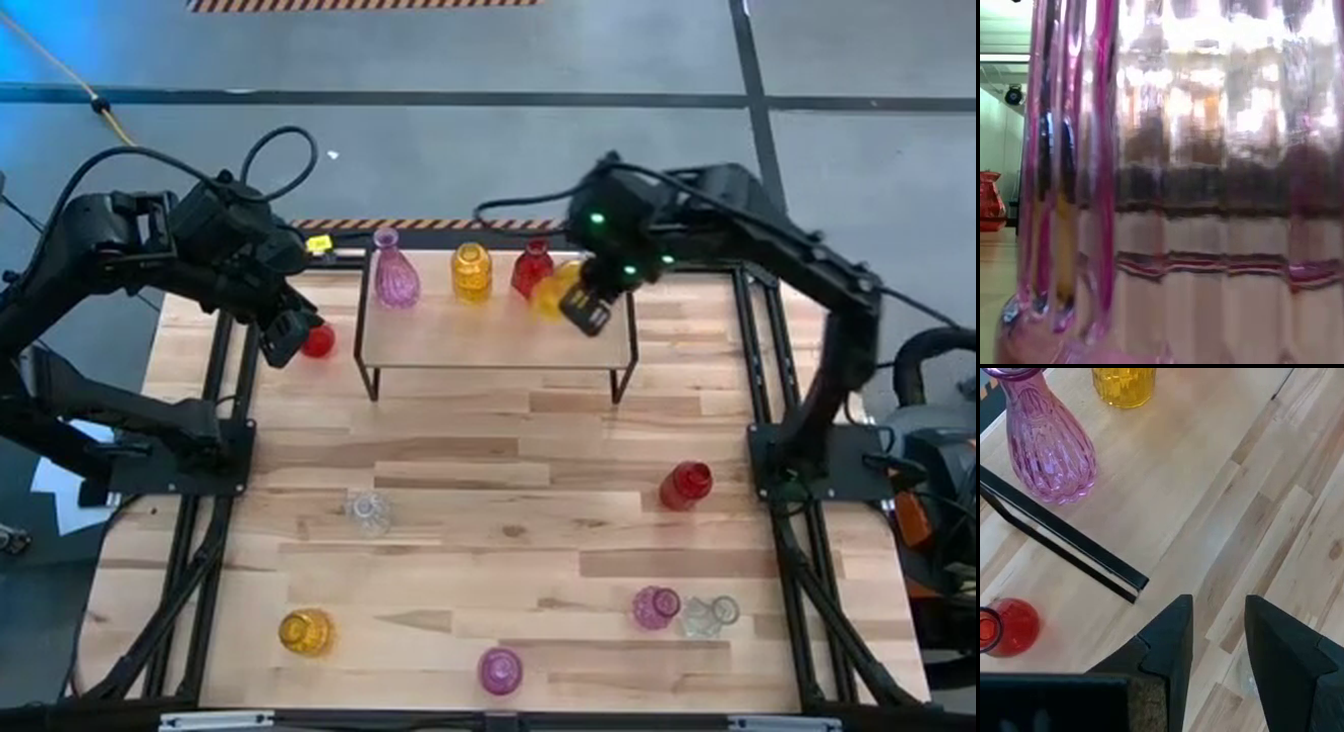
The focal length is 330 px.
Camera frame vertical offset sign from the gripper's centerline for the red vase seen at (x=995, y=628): down
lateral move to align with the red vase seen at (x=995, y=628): left 8 in
